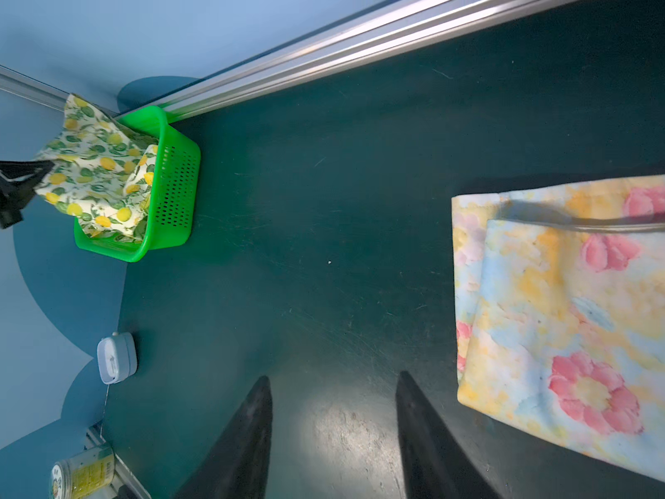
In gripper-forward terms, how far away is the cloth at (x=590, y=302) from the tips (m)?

0.108

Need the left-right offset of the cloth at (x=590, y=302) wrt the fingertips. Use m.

0.199 right

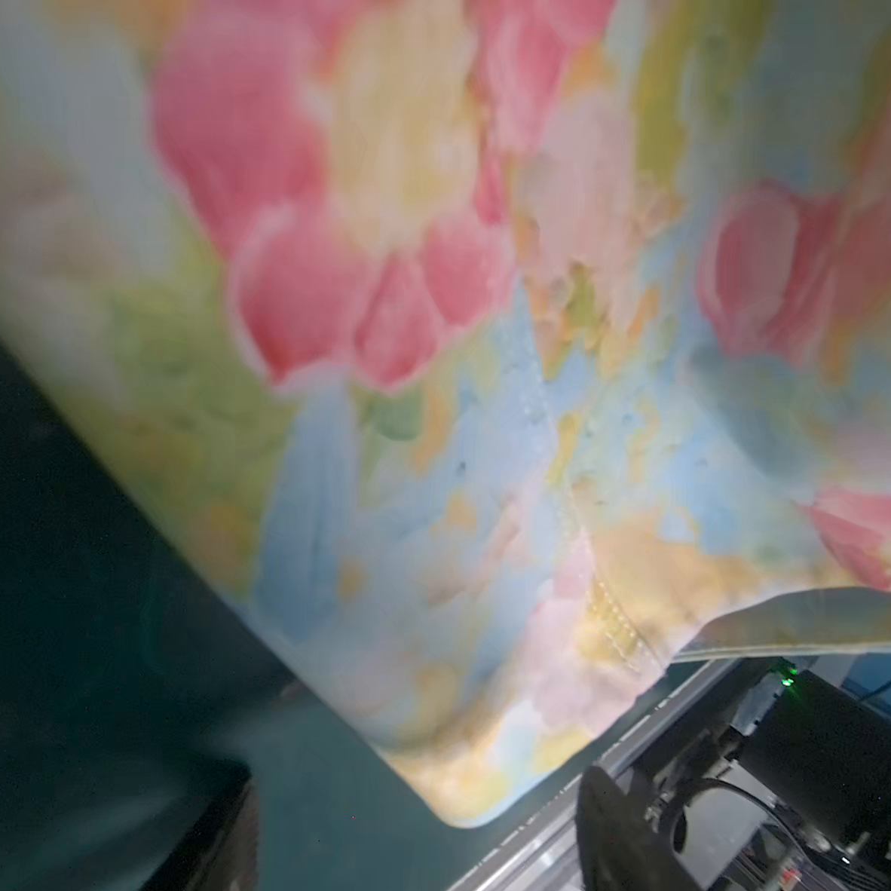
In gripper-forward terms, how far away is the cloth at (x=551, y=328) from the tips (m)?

0.011

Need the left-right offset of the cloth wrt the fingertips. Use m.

0.019 right

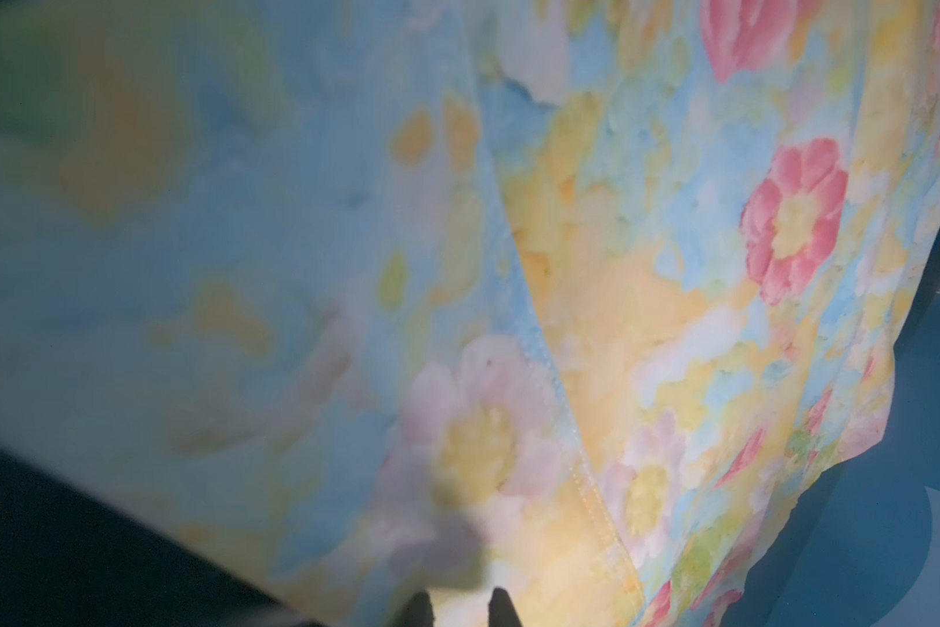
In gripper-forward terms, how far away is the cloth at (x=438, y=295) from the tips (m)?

0.006

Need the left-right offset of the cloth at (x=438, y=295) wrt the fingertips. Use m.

0.004 left

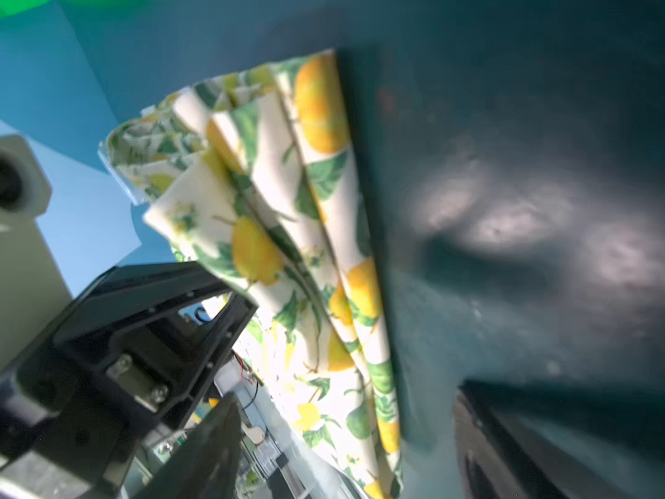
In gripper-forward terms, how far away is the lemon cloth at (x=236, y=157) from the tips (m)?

0.027

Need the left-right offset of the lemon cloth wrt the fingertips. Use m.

0.030 left

